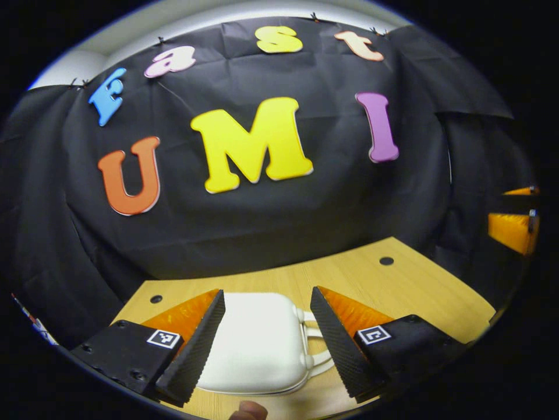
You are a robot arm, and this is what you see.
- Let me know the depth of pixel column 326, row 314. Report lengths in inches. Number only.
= 4.0
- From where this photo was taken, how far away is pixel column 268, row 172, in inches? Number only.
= 21.1
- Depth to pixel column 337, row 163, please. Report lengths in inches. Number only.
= 21.8
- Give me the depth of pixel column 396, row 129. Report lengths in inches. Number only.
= 21.9
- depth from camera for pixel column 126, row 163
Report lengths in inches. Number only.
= 18.7
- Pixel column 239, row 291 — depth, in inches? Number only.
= 22.0
